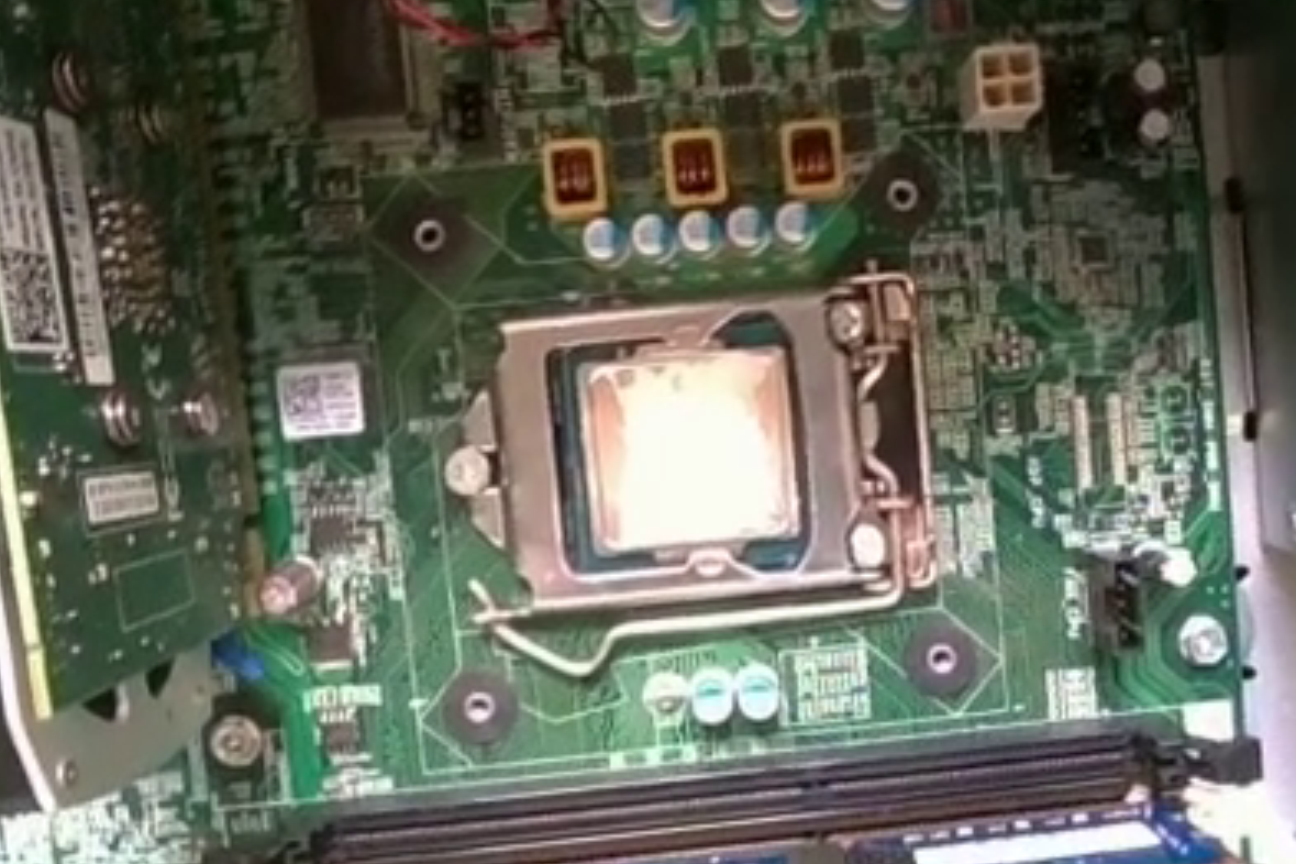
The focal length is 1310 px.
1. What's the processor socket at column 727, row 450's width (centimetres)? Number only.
4.7
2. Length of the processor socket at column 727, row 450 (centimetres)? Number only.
7.4
